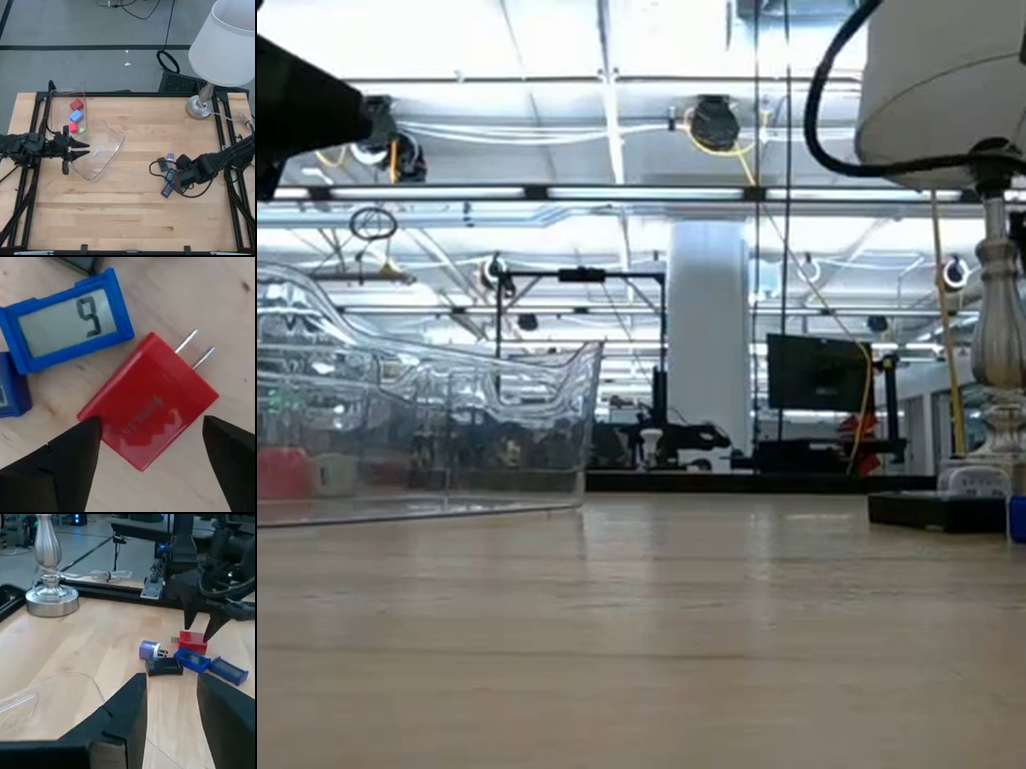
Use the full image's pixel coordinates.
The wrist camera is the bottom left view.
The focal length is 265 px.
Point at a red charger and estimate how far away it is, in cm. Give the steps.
Location: (193, 641)
Edges: (178, 640), (207, 644)
Span in pixels = sqrt((207 - 178)^2 + (644 - 640)^2) = 29 px
Physical span: about 5.7 cm
Depth = focal length * physical span / span in pixels = 265 * 5.7 / 29 = 52.1 cm
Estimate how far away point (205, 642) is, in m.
0.520
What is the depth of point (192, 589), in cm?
43.2
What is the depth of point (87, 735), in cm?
6.0
